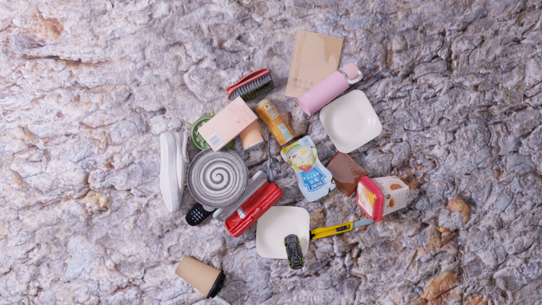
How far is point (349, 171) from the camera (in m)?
1.189
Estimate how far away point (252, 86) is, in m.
1.133
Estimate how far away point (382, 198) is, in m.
1.111
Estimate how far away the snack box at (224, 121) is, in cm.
111.4
